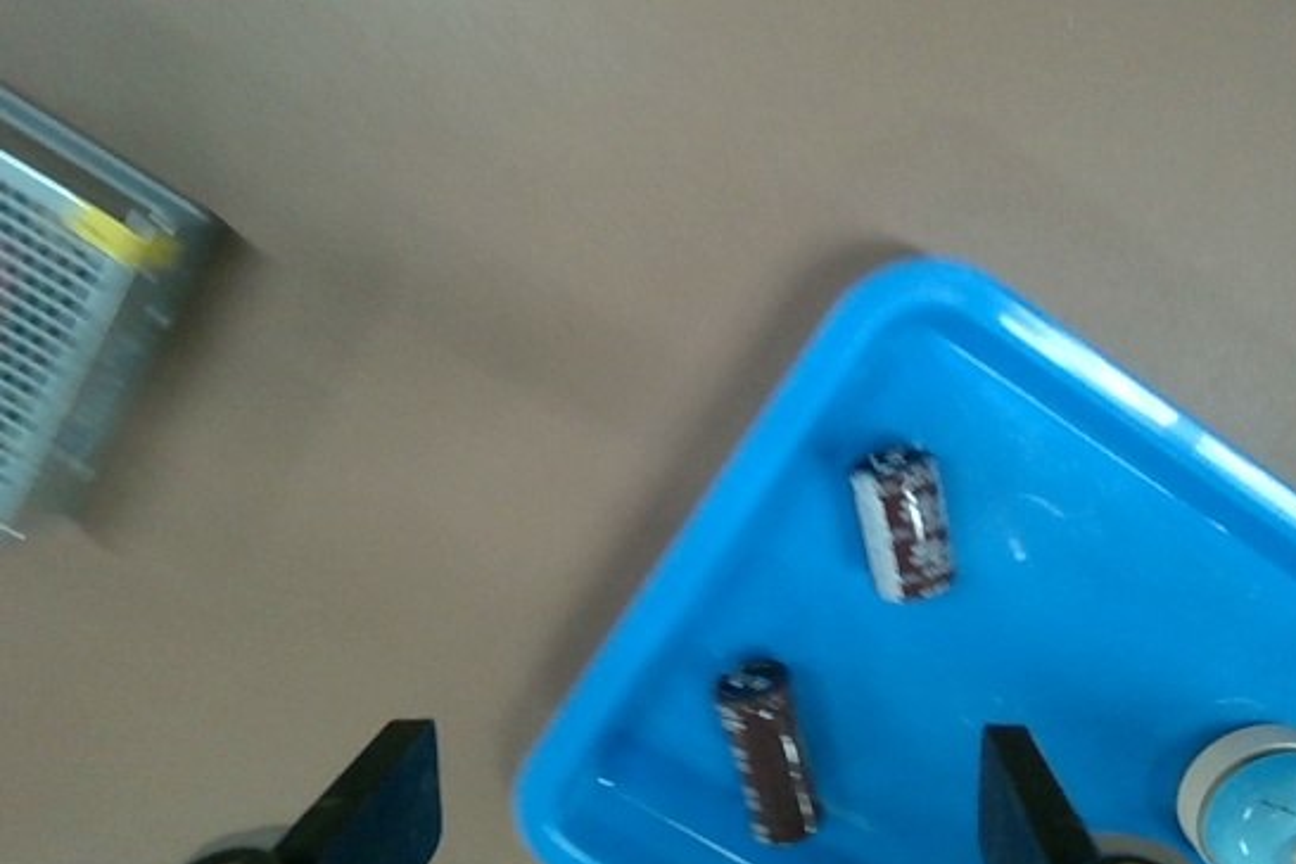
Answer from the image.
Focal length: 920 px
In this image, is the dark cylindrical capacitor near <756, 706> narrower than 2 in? yes
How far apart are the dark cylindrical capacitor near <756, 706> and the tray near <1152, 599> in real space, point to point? 6.0 in
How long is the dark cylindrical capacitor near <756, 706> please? 2.6 in
